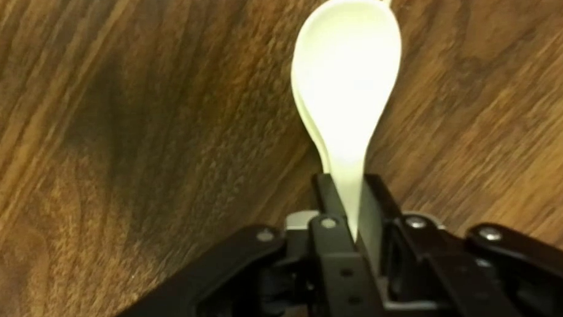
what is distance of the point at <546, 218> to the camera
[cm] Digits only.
22.3

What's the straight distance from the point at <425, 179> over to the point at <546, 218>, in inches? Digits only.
2.7

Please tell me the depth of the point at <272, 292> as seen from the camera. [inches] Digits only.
4.8

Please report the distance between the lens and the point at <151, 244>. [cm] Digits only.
20.5

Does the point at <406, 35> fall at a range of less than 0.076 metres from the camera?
no

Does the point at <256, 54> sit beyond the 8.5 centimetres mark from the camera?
yes

